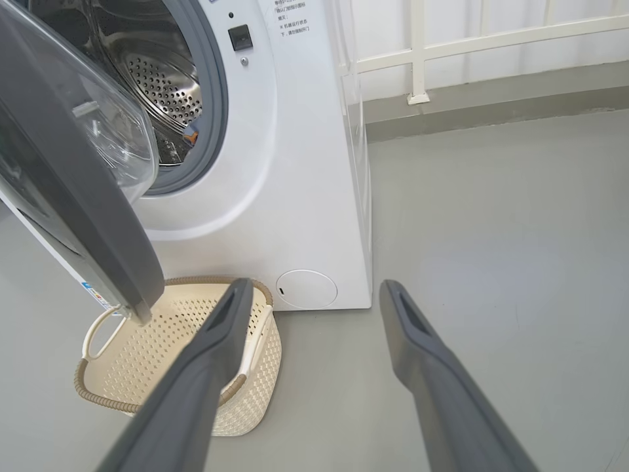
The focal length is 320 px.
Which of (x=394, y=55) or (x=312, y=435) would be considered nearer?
(x=312, y=435)

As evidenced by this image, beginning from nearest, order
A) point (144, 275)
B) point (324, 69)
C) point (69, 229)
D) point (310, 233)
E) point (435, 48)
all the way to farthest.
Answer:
point (69, 229), point (144, 275), point (324, 69), point (310, 233), point (435, 48)

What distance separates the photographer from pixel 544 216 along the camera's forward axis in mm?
688

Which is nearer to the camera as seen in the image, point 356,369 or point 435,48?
point 356,369

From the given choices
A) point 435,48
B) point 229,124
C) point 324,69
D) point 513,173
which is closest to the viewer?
point 324,69

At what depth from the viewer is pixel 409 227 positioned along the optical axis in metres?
0.752

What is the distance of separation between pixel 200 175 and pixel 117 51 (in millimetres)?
431

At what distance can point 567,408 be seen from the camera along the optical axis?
1.310 feet

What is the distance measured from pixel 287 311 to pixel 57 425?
448 mm

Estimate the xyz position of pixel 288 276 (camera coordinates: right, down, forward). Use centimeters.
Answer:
(-4.3, 6.8, 53.6)

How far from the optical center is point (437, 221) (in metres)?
0.752

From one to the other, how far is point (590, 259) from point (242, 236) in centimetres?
60.9

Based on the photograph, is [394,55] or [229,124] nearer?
[229,124]

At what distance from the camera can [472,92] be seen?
112.2 centimetres

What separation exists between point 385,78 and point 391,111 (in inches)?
4.99

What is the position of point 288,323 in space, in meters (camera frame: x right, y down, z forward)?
(-0.049, 0.165, 0.601)

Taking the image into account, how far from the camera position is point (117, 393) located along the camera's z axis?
497 millimetres

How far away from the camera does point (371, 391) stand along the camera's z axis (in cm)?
47.0

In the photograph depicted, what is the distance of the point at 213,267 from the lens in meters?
0.546

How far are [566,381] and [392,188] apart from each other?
59.6cm

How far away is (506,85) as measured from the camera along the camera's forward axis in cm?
110.4

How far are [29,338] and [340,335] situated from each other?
0.756 metres

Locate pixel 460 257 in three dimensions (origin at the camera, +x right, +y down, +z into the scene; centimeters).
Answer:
(28.9, 4.4, 64.5)
